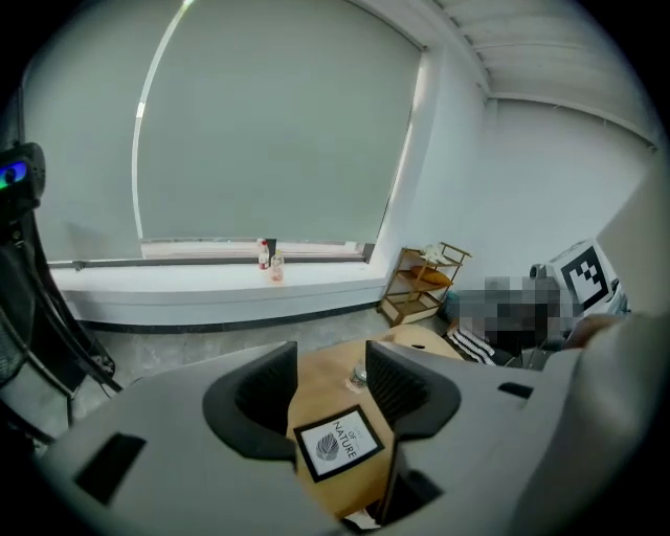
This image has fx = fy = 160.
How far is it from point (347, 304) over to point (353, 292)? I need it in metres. Point (347, 304) and point (353, 292) sit about 0.14 m from each other.
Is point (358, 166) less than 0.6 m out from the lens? nope
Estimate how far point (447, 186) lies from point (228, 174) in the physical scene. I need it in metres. Point (228, 174) and point (447, 186) sit about 1.99 m from each other.
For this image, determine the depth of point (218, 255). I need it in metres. The estimated depth of point (218, 255) from the camera is 1.11 m.
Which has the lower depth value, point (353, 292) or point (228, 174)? Between point (353, 292) and point (228, 174), the lens is nearest to point (228, 174).
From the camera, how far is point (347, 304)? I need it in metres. The distance between the lens and point (347, 304) is 1.54 m.
